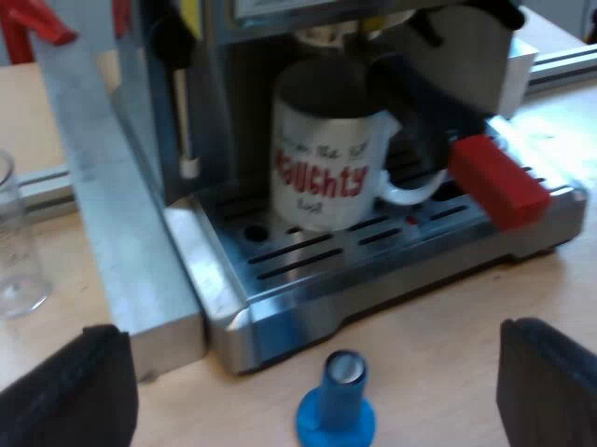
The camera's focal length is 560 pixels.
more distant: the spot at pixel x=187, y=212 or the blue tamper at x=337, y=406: the spot at pixel x=187, y=212
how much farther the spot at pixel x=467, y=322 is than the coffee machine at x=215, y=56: 7 cm
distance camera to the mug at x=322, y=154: 36 cm
